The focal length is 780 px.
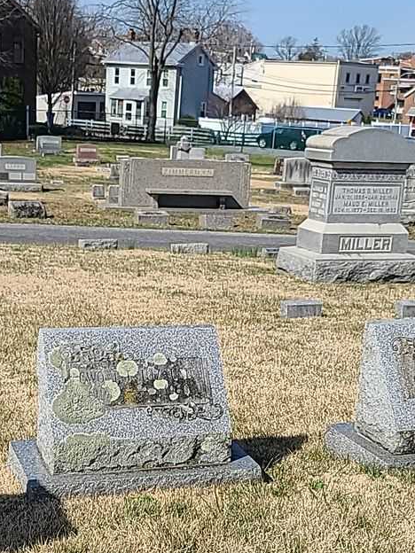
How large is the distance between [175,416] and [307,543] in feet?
3.42

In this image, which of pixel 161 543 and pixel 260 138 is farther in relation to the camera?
pixel 260 138

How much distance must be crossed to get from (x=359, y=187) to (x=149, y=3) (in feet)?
148

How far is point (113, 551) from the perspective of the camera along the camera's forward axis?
3.75m

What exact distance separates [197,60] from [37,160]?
4473 cm

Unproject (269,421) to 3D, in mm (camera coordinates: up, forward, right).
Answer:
(-1078, 5803, 459)

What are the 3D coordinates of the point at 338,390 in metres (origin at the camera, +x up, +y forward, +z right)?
(-0.97, 6.67, 1.11)

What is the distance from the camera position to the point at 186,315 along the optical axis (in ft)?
30.6

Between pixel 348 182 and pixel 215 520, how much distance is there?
8.62m

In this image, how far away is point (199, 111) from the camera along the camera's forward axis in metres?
78.8

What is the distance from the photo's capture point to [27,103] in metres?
50.7

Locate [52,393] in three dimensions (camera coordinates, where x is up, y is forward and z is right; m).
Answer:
(-0.65, 4.32, -0.87)

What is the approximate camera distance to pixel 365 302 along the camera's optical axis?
10642 millimetres

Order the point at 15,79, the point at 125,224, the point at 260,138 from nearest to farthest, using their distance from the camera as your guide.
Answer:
1. the point at 125,224
2. the point at 15,79
3. the point at 260,138

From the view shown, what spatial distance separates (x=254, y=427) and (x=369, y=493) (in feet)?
3.89

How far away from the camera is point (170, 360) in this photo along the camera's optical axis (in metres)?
4.67

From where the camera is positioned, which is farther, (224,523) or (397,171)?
(397,171)

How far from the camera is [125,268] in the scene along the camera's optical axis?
12.4 meters

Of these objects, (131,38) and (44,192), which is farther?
(131,38)

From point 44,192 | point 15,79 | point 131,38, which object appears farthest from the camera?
point 131,38

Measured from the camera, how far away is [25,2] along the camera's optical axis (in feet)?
168

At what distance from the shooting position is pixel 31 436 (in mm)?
5201

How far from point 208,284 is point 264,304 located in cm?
150
